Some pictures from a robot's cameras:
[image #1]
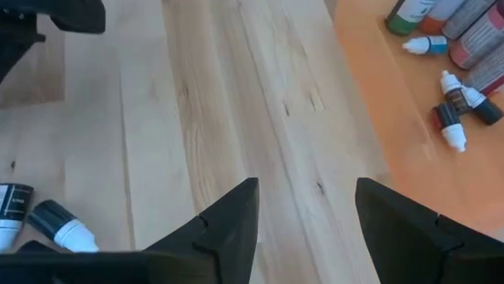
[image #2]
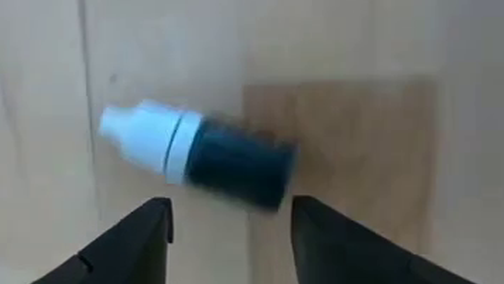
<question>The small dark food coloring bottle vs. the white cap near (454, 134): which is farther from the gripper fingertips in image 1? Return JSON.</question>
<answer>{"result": "white cap"}</answer>
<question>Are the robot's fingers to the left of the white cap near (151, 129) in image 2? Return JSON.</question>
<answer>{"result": false}</answer>
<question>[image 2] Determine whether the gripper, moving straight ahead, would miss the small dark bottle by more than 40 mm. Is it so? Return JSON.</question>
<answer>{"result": false}</answer>
